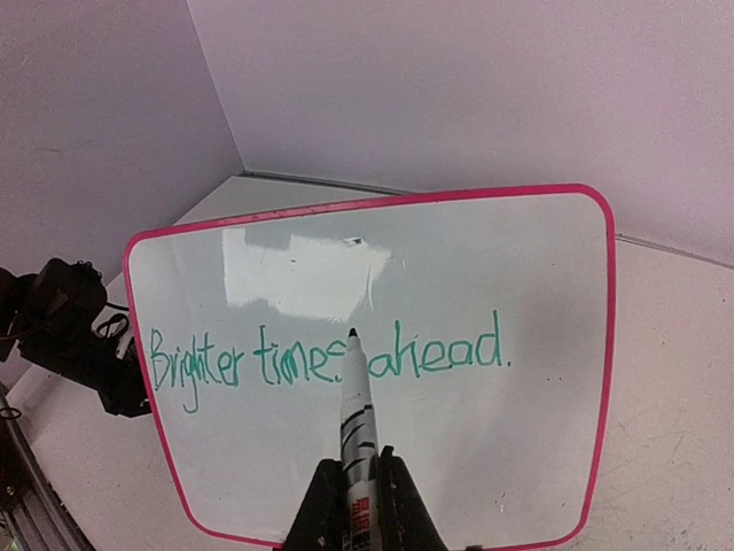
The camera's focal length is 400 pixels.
The distance between the lens and the white marker at (357, 413) is 103 mm.
The extra depth of pixel (594, 21) over the board at (539, 276) is 147 mm.
Weighing pixel (631, 449) against pixel (287, 325) for camera distance, the nearer is pixel (287, 325).
Pixel (64, 518) is at a depth of 335 mm.
Pixel (111, 207) lies at roughly 682 mm from the camera.
